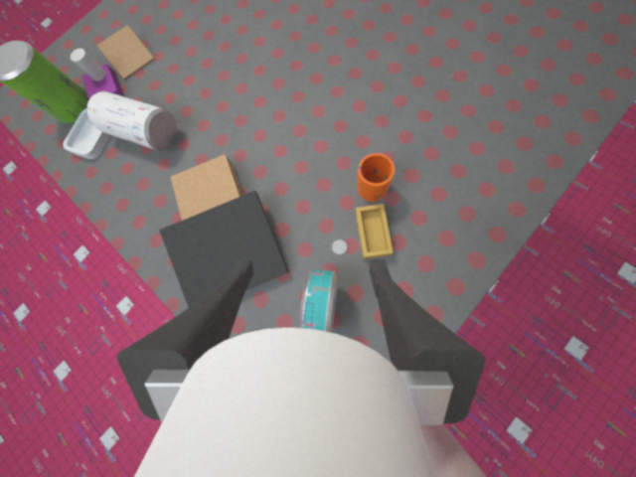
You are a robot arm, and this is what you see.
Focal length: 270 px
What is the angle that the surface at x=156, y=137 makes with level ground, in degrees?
90°
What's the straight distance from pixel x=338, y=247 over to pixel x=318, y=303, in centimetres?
12 cm
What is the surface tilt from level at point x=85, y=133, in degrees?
1°
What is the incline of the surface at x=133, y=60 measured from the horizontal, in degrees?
18°
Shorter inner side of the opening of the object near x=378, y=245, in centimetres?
3 cm
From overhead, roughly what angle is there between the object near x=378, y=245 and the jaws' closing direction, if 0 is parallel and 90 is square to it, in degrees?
83°
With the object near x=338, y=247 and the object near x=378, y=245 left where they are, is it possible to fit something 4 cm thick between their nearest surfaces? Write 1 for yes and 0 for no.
0
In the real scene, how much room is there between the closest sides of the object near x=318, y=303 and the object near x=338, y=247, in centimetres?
4 cm
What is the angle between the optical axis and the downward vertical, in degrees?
16°
